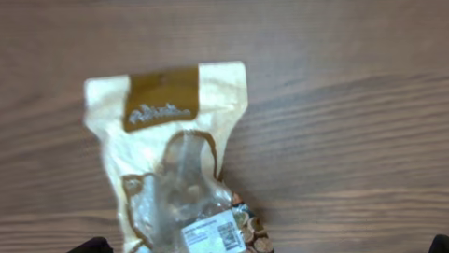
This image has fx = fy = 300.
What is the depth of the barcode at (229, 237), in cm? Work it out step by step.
Actual size ≈ 2.2 cm
Endpoints: (224, 224), (234, 247)
Size in pixels = √((234 - 224)² + (247 - 224)²) = 25 px
Depth = focal length × actual size / size in pixels = 300 × 2.2 / 25 = 26.4 cm
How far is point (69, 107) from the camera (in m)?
0.291
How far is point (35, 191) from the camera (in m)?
0.292
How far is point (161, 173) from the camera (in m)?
0.278
